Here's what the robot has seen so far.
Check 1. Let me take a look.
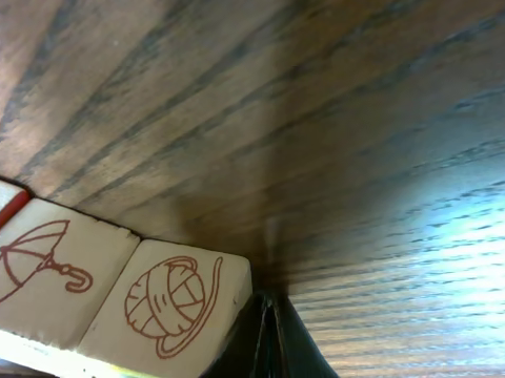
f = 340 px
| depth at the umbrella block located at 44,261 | 3.1 inches |
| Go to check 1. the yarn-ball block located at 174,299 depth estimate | 3.1 inches |
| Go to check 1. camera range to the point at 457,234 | 2.4 inches |
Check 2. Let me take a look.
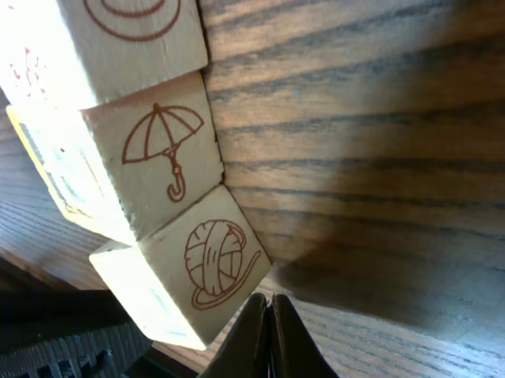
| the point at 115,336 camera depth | 4.4 inches |
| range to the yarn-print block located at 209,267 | 3.3 inches |
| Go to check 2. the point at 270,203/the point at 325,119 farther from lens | the point at 270,203 |
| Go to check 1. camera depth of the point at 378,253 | 2.8 inches |
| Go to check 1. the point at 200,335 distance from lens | 2.9 inches |
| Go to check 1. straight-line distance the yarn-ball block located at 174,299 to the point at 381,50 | 2.6 inches |
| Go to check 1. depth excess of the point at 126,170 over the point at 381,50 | 1.2 inches |
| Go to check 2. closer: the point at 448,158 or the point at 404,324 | the point at 448,158 |
